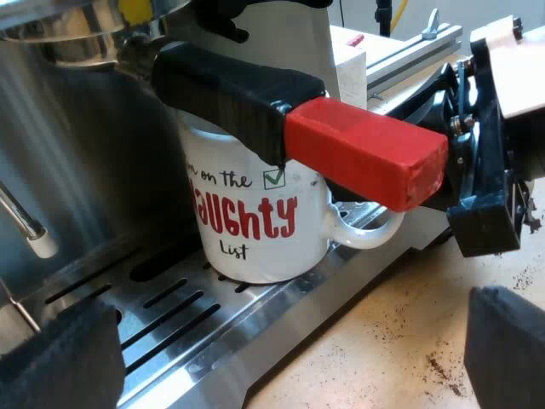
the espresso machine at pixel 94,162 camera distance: 12.0 inches
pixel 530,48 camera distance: 8.2 inches
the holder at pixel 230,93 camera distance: 6.8 inches
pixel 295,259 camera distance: 11.3 inches
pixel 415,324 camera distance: 13.1 inches
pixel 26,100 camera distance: 10.5 inches
